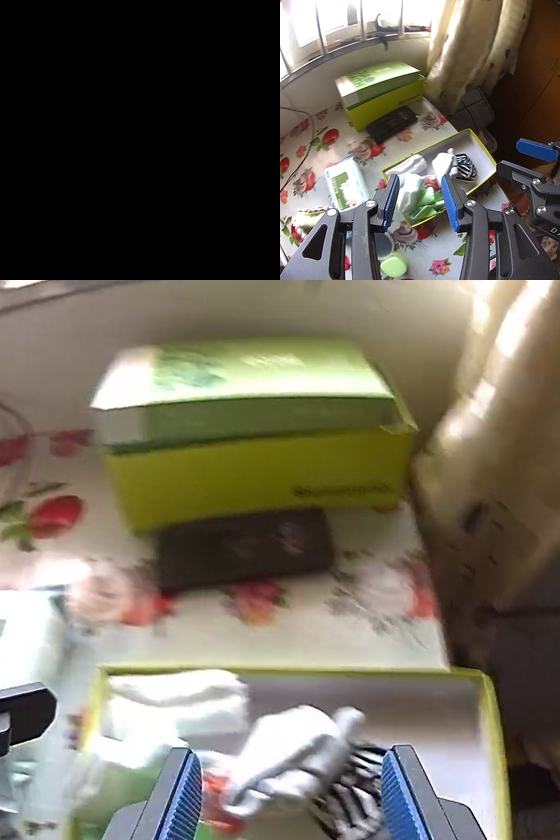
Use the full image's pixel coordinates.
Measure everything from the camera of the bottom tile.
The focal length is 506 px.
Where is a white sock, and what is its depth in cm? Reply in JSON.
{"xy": [289, 742], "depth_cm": 30.0}
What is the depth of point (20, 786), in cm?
34.1
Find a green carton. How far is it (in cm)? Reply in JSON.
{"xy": [257, 434], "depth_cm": 40.3}
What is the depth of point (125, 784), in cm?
28.4
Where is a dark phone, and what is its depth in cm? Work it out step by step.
Pixel: (244, 549)
Opposite edges: (154, 562), (331, 536)
Apparent size = sqrt((331 - 154)^2 + (562 - 536)^2) = 179 px
Real size ≈ 16.4 cm
Depth = focal length * real size / apparent size = 506 * 16.4 / 179 = 46.4 cm
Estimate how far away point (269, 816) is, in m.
0.32
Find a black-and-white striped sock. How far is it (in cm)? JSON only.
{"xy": [359, 815], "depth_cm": 29.9}
